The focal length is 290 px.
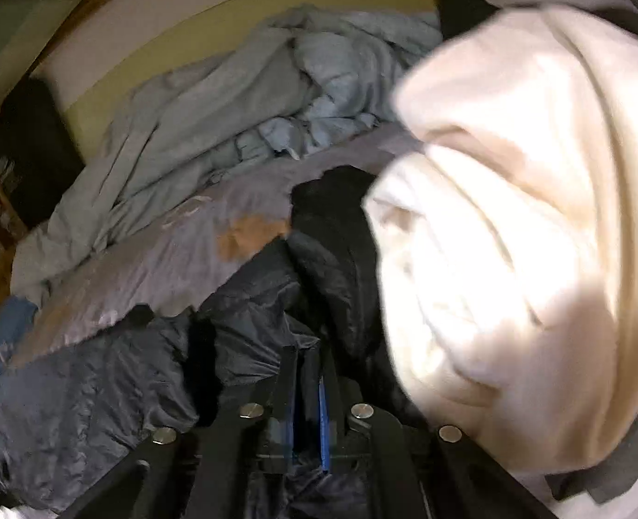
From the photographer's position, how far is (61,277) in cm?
62.5

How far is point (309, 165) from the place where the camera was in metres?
0.516

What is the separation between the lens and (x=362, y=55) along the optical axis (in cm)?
50.3

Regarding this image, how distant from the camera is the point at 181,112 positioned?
501mm

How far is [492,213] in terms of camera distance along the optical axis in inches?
3.16

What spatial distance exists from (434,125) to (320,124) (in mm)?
543

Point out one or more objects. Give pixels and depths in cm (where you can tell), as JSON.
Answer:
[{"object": "cream garment", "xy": [516, 228], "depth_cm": 7.2}, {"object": "jacket", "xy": [256, 302]}]

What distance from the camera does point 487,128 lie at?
87 mm

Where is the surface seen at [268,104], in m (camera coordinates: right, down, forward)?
(-0.105, -0.340, 0.552)

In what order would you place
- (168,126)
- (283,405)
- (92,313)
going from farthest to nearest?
(168,126) → (92,313) → (283,405)

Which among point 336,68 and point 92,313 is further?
point 336,68

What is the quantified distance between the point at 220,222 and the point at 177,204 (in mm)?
272

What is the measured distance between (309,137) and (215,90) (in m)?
0.229

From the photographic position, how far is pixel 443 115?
0.337 feet

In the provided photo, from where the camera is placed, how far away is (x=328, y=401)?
7.5 cm

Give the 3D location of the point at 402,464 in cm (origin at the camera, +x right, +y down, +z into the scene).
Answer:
(1.9, 4.5, 5.0)

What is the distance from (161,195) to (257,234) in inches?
16.02

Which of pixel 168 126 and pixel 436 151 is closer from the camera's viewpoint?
pixel 436 151
